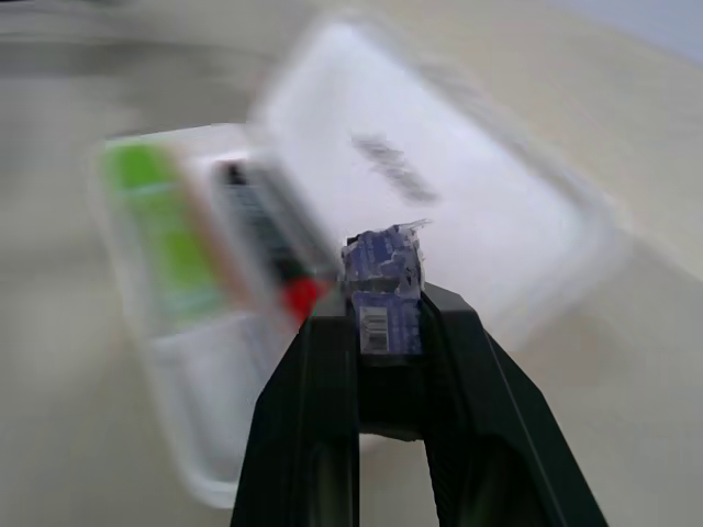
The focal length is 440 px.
point (444, 370) camera depth	6.5 centimeters.
closer to viewer point (401, 367) vs point (216, 165)	Point (401, 367).
range point (401, 367) to point (216, 165)	21.5 centimeters.
depth of point (464, 350)	6.6 centimeters.
point (433, 322) depth (from camera)	7.3 centimeters.
point (377, 334) camera depth	7.6 centimeters.
distance between point (444, 385) and point (444, 370)	0.2 centimeters.
